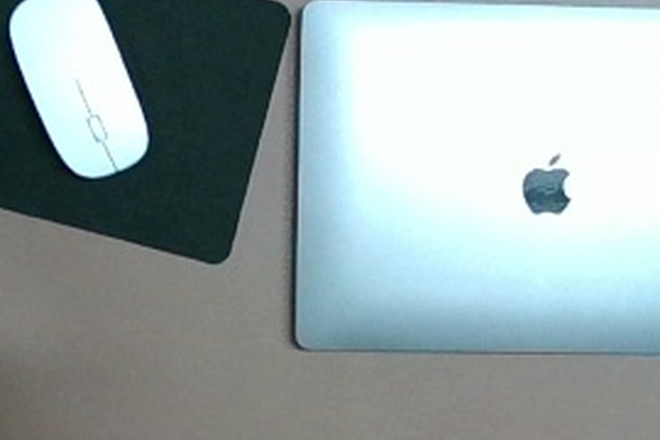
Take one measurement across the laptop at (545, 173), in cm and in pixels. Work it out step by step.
Actual span ≈ 20.9 cm
Opposite edges: (541, 350), (550, 8)
Span in the image = √((550 - 541)² + (350 - 8)²) = 342 px
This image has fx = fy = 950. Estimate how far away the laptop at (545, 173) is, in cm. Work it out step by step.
Depth = focal length × actual span / span in the image = 950 × 20.9 / 342 = 58.1 cm
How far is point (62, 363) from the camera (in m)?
0.605
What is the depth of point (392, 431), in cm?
61.7
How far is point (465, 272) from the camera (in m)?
0.594
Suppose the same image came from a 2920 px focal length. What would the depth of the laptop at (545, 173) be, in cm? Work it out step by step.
Depth = focal length × actual span / span in the image = 2920 × 20.9 / 342 = 178.4 cm
